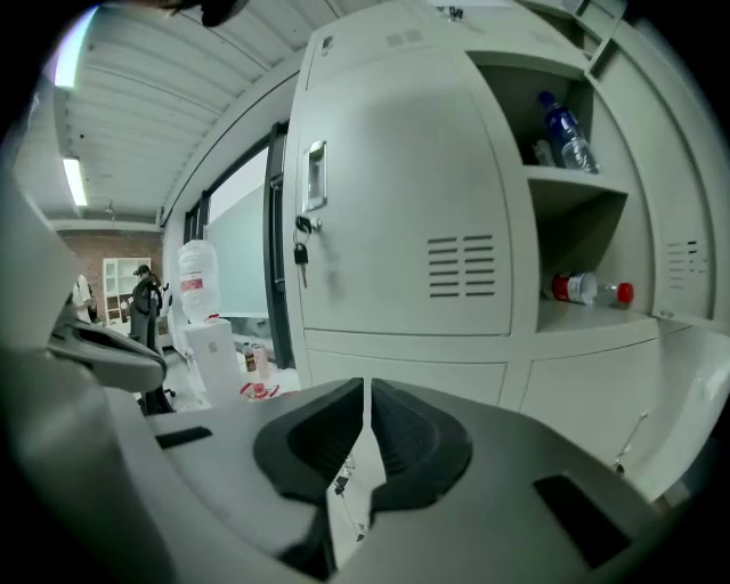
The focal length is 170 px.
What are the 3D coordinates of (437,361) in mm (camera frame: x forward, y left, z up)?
(178, -78, -75)

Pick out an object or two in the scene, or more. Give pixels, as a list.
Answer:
- blue-labelled bottle (565, 131)
- red-capped bottle (587, 289)

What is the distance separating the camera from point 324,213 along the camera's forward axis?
21.1 cm

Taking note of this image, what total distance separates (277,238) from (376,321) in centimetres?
131.8

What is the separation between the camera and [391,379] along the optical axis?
0.20m

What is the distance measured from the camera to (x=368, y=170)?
0.599ft

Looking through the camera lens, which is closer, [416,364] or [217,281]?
[416,364]

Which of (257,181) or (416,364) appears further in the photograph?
(257,181)

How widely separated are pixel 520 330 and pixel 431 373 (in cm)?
10.7

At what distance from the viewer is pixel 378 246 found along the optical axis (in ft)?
0.62

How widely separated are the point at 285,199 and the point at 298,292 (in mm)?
148

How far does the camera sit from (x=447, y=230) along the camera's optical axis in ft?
0.53

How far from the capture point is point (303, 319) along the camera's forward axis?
0.791 feet

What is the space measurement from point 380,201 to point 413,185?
0.04 meters

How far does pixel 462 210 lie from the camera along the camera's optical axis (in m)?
0.15

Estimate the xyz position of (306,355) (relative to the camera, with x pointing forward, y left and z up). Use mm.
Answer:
(247, 94, -94)

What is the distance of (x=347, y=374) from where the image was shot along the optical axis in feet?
0.73

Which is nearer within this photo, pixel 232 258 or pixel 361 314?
pixel 361 314
